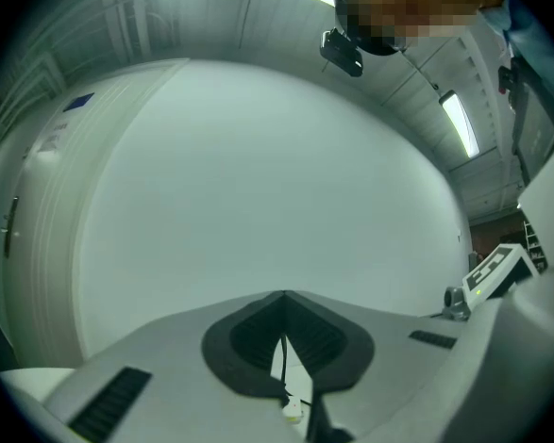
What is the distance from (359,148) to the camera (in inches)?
21.04

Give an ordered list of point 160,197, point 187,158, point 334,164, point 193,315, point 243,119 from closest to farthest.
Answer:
point 193,315 → point 160,197 → point 187,158 → point 243,119 → point 334,164

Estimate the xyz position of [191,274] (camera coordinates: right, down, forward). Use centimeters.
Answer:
(-18.9, 11.7, 27.7)

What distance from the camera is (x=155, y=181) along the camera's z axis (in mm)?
292

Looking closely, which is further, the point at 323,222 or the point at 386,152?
the point at 386,152

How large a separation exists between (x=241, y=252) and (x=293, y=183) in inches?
9.35

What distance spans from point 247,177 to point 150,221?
0.264 metres

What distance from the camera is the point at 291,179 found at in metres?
0.400

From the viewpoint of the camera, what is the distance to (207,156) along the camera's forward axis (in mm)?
344

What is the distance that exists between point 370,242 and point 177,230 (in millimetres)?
574

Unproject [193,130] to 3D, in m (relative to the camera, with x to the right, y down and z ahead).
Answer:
(-0.250, -0.269, 0.347)

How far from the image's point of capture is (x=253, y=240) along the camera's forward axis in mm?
333

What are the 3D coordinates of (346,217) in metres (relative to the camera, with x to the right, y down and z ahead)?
(0.225, -0.014, 0.430)

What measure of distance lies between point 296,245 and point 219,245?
189 mm

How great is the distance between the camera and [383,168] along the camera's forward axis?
559 mm

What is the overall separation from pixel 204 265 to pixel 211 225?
0.298 feet

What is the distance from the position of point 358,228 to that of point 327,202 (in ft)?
0.474

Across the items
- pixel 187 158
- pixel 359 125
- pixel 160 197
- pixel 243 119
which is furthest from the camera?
pixel 359 125

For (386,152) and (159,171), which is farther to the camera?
(386,152)

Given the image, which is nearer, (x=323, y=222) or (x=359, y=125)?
(x=323, y=222)

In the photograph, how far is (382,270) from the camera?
43.2cm

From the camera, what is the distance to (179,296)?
0.848ft

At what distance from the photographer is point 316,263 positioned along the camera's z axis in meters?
0.366
